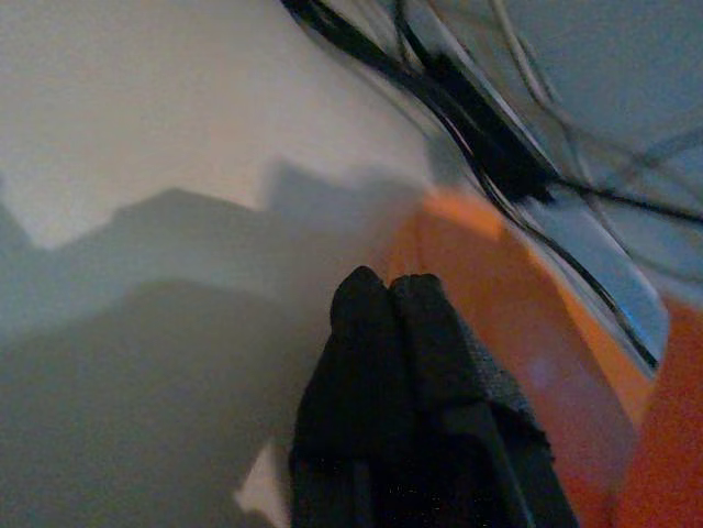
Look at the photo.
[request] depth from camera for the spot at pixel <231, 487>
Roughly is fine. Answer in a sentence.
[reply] I'd say 0.07 metres.
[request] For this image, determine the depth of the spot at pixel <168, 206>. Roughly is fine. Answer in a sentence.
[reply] The spot at pixel <168, 206> sits about 0.10 metres away.
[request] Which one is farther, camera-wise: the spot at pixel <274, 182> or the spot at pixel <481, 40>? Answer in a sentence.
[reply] The spot at pixel <481, 40> is deeper.
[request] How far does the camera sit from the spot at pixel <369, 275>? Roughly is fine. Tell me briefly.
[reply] Maybe 0.09 metres.
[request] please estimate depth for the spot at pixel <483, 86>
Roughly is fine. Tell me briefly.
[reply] Somewhere near 0.29 metres.
